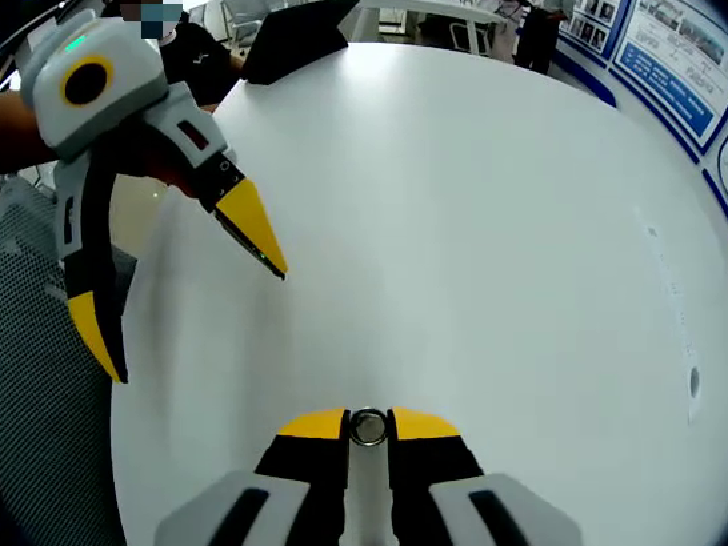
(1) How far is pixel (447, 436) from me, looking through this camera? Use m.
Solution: Maybe 0.076 m.
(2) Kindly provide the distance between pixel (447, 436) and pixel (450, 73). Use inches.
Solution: It's about 19.3 in.
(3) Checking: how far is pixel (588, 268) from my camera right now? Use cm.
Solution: 19.4 cm, roughly.
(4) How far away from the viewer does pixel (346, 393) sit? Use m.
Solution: About 0.151 m.
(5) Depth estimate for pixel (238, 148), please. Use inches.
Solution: It's about 10.1 in away.
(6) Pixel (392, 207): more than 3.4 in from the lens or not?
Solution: yes
